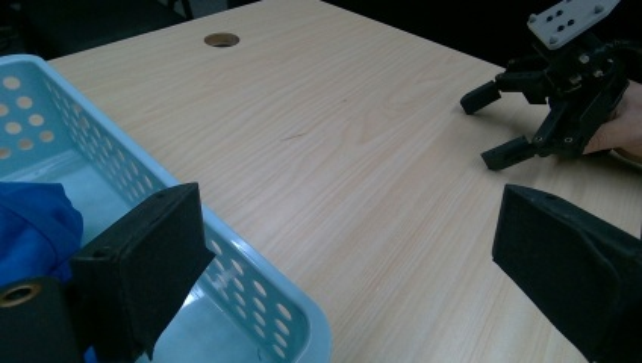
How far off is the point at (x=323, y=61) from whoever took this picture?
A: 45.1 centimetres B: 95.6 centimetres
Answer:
A
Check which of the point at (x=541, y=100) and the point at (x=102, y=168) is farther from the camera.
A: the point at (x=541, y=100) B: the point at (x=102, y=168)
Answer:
A
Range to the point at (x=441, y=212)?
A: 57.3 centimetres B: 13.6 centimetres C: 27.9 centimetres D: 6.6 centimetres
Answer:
C
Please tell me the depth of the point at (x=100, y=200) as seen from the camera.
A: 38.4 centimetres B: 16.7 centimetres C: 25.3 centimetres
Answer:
C
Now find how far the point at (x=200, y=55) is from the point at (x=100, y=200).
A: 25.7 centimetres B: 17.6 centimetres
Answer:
A
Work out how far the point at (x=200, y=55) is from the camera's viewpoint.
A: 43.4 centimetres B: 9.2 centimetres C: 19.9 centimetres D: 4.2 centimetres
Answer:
A
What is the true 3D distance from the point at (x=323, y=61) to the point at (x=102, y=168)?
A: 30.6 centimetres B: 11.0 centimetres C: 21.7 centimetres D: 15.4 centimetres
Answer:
A
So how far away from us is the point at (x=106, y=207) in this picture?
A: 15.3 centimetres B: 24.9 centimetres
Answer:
B
